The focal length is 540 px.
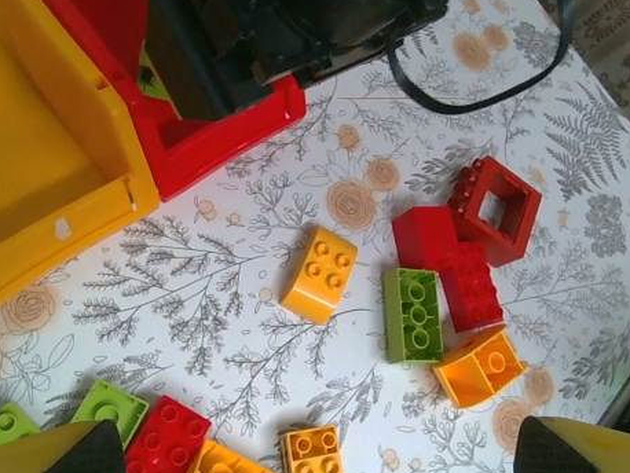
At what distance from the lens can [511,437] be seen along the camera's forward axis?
15.18 inches

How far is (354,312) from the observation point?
36.9 cm

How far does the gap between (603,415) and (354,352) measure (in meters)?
0.23

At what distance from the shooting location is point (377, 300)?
1.244 ft

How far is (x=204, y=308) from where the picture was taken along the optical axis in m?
0.33

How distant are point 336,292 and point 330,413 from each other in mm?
77

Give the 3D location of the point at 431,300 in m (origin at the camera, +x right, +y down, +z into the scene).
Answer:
(0.081, 0.045, 0.374)

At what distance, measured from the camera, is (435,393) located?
1.226 ft

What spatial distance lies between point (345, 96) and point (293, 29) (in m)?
0.22

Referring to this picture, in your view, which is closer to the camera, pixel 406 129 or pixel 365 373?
pixel 365 373

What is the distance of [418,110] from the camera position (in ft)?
1.48

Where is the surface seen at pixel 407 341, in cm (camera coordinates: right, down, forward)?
(6.2, 7.0, 35.7)

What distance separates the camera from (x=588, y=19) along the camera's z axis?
0.61 metres

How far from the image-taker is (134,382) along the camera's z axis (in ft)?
0.99

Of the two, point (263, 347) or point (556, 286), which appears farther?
point (556, 286)

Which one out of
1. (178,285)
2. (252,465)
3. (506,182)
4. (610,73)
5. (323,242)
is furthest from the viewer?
(610,73)

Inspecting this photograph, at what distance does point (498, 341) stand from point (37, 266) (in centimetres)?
28.8

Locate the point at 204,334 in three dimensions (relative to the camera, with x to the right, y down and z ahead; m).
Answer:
(-0.068, 0.060, 0.325)

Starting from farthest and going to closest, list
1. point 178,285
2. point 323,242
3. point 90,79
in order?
point 323,242
point 178,285
point 90,79

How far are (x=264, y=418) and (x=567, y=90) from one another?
0.44m

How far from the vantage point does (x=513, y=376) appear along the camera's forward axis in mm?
353

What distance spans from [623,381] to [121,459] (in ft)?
1.53

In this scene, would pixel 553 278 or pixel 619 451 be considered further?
pixel 553 278
